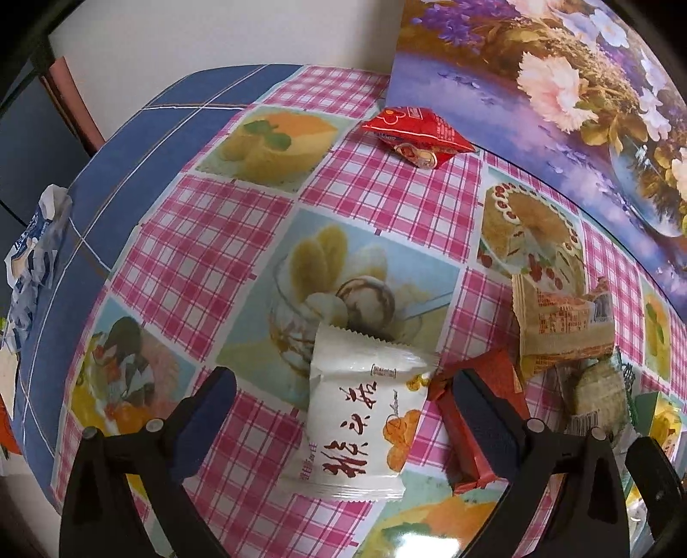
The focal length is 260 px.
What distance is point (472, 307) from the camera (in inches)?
5.82

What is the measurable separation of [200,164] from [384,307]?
208 mm

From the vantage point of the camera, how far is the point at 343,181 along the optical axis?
18.2 cm

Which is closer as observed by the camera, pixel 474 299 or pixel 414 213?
pixel 474 299

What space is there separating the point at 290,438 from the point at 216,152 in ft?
0.800

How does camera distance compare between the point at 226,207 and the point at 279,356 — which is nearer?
the point at 279,356

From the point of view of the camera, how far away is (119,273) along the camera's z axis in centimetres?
16.1

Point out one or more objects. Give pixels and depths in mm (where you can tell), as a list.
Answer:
- checked tablecloth (387,193): 177 mm
- red packet (417,133): 139 mm
- blue-white wrapper (34,241)
- red box (509,375): 110 mm

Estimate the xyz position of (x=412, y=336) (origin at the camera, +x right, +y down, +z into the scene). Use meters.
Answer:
(0.039, 0.024, 0.143)

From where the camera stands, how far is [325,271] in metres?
0.157

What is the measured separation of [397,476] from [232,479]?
9.2 centimetres

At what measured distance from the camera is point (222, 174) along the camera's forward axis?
0.190 metres

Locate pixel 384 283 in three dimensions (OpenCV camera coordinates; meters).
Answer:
(0.025, -0.007, 0.154)

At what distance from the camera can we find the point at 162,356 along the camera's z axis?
0.454ft

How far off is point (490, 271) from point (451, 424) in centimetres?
10.1

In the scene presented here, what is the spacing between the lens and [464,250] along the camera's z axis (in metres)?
0.161

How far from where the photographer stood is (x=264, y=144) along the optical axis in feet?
0.665
